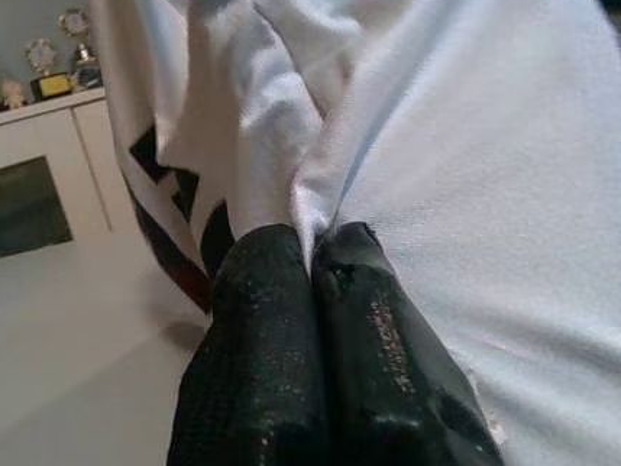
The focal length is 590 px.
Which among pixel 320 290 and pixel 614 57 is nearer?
pixel 320 290

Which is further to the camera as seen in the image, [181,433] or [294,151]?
[294,151]

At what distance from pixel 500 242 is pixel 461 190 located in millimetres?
12

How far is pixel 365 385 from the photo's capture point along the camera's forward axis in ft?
0.202

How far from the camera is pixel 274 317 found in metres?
0.067

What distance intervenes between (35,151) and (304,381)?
0.916 m

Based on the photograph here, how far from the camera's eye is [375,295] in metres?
0.073

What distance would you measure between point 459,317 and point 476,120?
40 millimetres

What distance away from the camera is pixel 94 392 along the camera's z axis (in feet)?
1.133

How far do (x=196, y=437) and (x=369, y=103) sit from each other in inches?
2.93

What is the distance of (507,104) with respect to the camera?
0.394 feet

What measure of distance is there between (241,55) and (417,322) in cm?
7.7

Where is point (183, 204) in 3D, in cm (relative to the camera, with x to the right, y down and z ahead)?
(-4.5, -1.0, 20.6)

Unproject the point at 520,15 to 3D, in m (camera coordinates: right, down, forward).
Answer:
(0.043, -0.045, 0.125)

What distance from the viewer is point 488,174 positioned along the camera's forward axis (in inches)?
4.56

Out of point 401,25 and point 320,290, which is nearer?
point 320,290

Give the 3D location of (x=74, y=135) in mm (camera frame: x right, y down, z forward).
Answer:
(-372, -154, 896)

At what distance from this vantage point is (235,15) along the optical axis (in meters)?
0.128

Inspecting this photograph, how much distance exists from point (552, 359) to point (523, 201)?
0.097ft

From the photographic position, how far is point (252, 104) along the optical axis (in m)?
0.119

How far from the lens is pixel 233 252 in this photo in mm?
81
